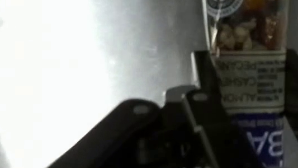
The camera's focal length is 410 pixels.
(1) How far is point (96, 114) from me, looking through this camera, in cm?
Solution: Somewhere near 21.8 cm.
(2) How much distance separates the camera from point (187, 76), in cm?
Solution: I'd say 21.0 cm.
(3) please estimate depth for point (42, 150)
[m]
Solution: The depth is 0.225 m.
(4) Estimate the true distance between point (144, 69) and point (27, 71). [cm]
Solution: approx 5.8 cm
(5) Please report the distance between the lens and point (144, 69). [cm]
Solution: Roughly 21.0 cm.
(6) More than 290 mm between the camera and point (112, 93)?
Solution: no
